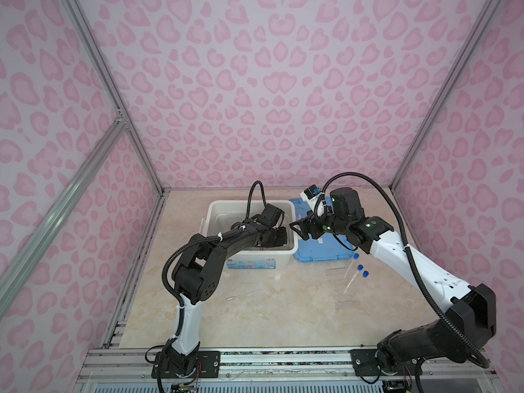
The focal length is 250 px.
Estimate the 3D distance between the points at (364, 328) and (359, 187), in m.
0.692
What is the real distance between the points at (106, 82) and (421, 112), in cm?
116.8
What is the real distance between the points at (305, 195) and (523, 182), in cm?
58.0
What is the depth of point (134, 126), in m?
0.988
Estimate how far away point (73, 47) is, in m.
0.721
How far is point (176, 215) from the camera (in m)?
1.134
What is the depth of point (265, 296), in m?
0.889
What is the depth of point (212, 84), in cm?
89.1
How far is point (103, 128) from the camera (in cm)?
85.9
